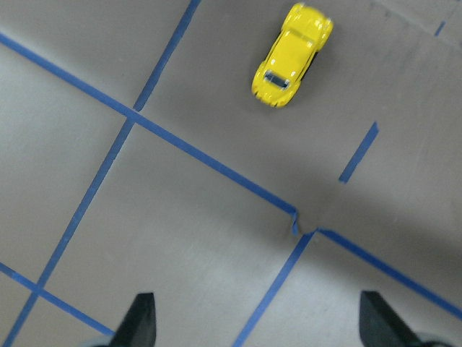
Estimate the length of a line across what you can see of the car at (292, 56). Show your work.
Real size ≈ 4.4 cm
Opposite edges: (272, 46), (309, 66)
Size in pixels = √((309 - 272)² + (66 - 46)²) = 42 px
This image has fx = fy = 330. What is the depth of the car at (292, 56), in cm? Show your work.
Distance from the camera = focal length · real size / size in pixels = 330 · 4.4 / 42 = 34.6 cm
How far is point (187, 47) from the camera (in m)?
0.373
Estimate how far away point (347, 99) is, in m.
0.371
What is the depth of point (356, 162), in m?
0.376
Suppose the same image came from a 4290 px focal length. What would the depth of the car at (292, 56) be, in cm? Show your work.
Distance from the camera = focal length · real size / size in pixels = 4290 · 4.4 / 42 = 449.4 cm
